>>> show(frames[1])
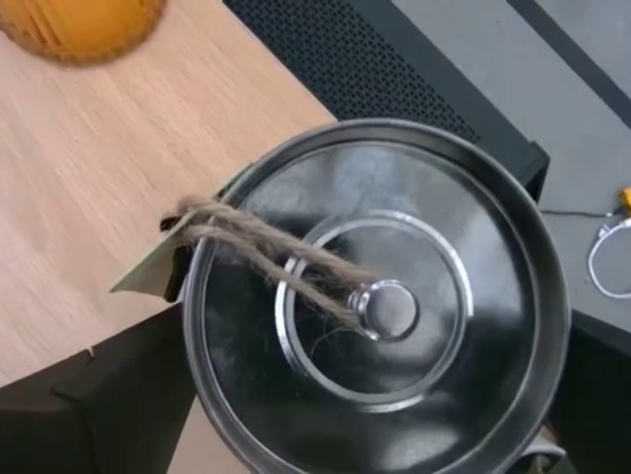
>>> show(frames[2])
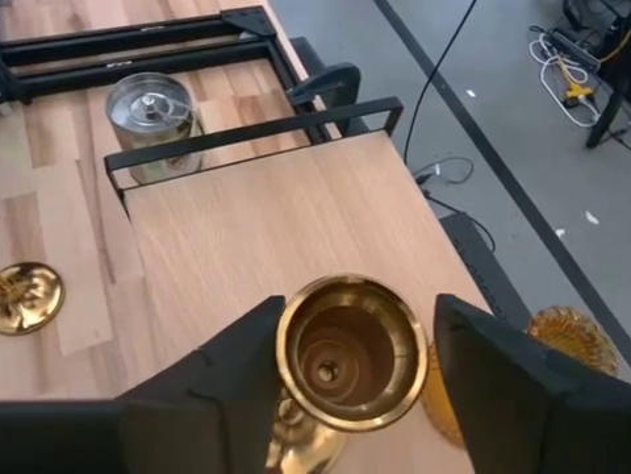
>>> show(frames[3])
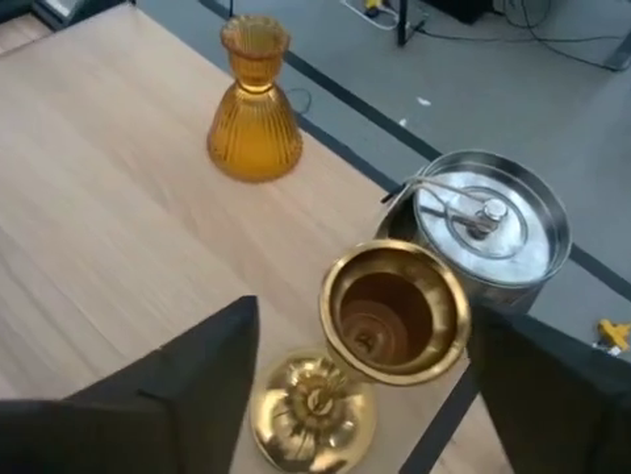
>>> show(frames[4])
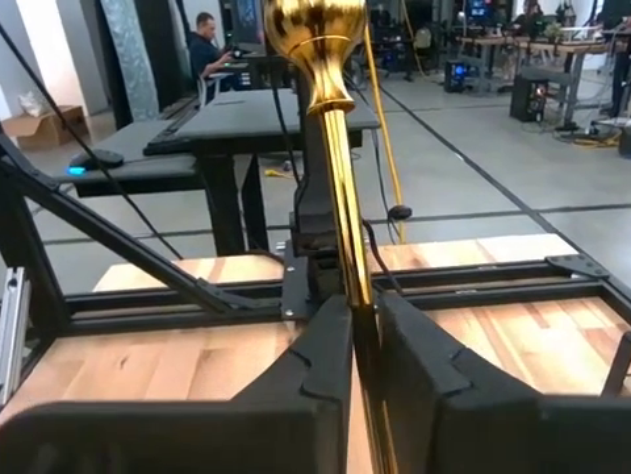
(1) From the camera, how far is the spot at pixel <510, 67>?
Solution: The spot at pixel <510, 67> sits about 567.6 cm away.
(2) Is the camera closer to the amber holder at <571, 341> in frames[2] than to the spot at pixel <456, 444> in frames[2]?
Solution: yes
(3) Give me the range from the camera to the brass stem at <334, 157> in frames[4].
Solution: The camera is 10.2 cm from the brass stem at <334, 157> in frames[4].
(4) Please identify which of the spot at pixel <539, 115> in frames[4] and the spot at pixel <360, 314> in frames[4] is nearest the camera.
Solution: The spot at pixel <360, 314> in frames[4] sits closer.
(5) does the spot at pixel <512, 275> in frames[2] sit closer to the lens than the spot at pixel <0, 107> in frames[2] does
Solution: no
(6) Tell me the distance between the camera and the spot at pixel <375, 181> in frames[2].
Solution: Around 31.2 cm.
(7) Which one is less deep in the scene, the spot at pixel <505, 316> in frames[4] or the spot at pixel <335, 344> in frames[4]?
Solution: The spot at pixel <335, 344> in frames[4] is closer.
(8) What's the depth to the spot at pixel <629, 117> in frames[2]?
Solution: That's 190.6 cm.
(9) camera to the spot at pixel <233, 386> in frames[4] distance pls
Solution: Approximately 46.4 cm.
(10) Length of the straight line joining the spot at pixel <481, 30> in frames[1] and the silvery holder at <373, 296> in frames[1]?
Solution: Somewhere around 142.3 cm.
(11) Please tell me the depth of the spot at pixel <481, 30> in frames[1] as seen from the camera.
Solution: Its depth is about 126.0 cm.
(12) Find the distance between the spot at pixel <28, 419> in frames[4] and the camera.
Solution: Somewhere near 3.5 cm.
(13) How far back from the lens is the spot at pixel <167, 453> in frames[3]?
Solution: 5.8 cm or so.
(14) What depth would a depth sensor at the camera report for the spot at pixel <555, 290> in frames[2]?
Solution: 142.8 cm or so.
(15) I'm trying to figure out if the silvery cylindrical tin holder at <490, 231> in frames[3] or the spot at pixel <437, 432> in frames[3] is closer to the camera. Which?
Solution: The silvery cylindrical tin holder at <490, 231> in frames[3].
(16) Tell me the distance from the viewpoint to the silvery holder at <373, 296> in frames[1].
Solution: Looks like 7.9 cm.
